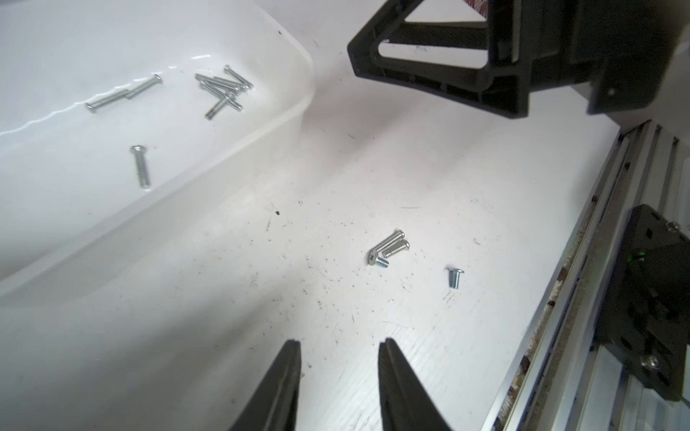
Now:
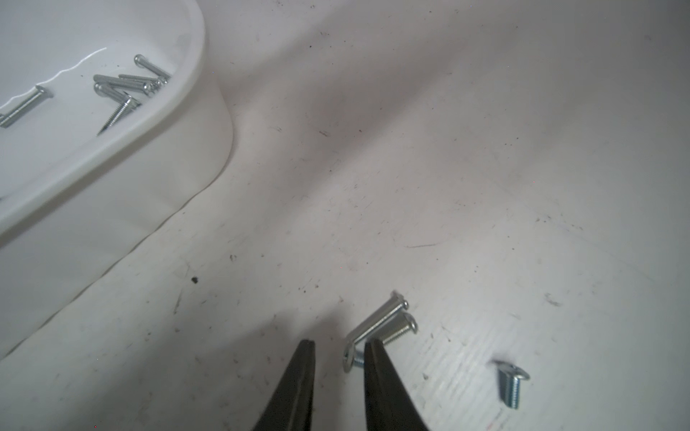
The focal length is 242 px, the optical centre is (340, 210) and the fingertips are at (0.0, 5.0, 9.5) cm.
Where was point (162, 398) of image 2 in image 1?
[264, 275]
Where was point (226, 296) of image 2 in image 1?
[298, 223]
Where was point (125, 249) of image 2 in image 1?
[229, 193]
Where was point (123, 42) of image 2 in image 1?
[217, 53]
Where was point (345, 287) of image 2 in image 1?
[368, 225]
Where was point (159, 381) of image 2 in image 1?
[261, 267]
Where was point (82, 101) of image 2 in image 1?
[187, 90]
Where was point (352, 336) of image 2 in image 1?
[373, 250]
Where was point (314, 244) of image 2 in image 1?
[349, 200]
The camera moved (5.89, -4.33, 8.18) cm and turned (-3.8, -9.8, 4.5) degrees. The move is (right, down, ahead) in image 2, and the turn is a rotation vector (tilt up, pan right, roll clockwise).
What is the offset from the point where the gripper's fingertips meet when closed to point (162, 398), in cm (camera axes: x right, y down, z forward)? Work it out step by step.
Match in image 1: (264, 275)
Lens distortion: small
With the camera's turn undone = (264, 275) rotated by (3.8, 9.8, -4.5) degrees = (313, 260)
Shift in x = 313 − 162 = 151 px
Pixels from centre = 313 − 340 = -27 px
Depth = (focal length × move right − pixels from centre × move ahead) ÷ shift = (242 × 5.89 − (-27) × 8.18) ÷ 151 = (1425.38 − (-220.86)) ÷ 151 = 1646.24 ÷ 151 = 10.9 cm
Right of the camera ≈ -8.0 cm
Down from the camera ≈ 7.9 cm
From the fingertips = (right, down, depth) − fingertips = (-8.0, 7.9, 10.9) − (0.0, 5.0, 9.5) = (-8.0, 2.9, 1.4) cm
Between the fingers? no
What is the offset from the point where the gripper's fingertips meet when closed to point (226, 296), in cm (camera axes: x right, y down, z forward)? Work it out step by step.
Match in image 1: (298, 223)
Lens distortion: small
With the camera's turn undone = (298, 223) rotated by (3.8, 9.8, -4.5) degrees = (340, 208)
Shift in x = 340 − 226 = 114 px
Pixels from centre = 340 − 340 = 0 px
Depth = (focal length × move right − pixels from centre × move ahead) ÷ shift = (242 × 5.89 − 0 × 8.18) ÷ 114 = (1425.38 − 0) ÷ 114 = 1425.38 ÷ 114 = 12.5 cm
Right of the camera ≈ -5.9 cm
Down from the camera ≈ 4.1 cm
From the fingertips = (right, down, depth) − fingertips = (-5.9, 4.1, 12.5) − (0.0, 5.0, 9.5) = (-5.9, -0.9, 3.0) cm
Between the fingers? no
